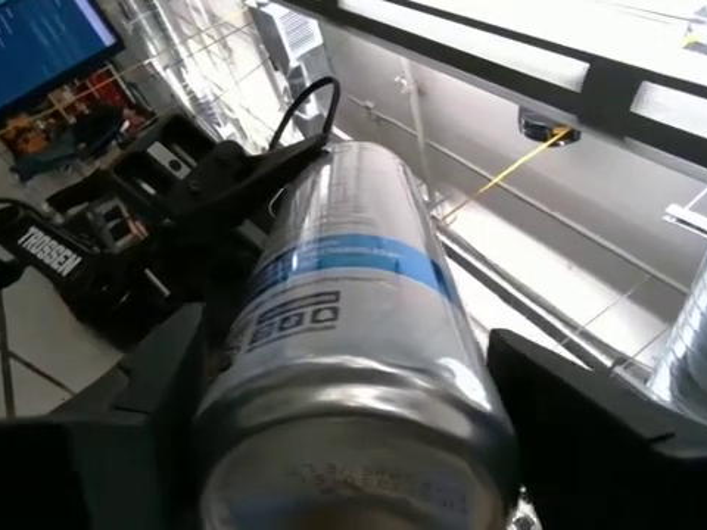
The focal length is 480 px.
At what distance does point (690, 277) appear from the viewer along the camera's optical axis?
2.321 m

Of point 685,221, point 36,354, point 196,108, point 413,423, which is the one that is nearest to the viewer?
point 413,423

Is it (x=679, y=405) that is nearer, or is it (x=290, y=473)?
(x=290, y=473)

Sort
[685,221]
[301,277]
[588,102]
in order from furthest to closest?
[685,221] → [588,102] → [301,277]

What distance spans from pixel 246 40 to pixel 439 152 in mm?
1915

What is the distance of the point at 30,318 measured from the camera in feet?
10.723

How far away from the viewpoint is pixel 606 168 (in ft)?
7.612

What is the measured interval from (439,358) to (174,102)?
4554 mm

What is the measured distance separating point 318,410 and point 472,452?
2.4cm

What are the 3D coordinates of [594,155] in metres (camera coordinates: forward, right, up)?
(2.330, 1.150, 0.525)

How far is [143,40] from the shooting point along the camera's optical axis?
397.5cm

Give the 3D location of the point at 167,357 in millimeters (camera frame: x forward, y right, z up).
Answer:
(80, -32, -16)

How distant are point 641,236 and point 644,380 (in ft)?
2.500

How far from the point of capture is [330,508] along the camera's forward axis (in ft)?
0.232

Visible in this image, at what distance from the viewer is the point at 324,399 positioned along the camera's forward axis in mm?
69

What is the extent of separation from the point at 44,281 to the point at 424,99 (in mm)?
3375

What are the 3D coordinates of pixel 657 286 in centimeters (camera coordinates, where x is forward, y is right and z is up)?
(253.0, 157.4, -11.1)

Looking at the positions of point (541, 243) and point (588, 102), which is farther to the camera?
point (541, 243)

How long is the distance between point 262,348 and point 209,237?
0.614 ft

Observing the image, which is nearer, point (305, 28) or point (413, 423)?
point (413, 423)

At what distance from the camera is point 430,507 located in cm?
7.1

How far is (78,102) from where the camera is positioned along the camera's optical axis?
393.3 cm

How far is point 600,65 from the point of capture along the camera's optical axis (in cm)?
104.7
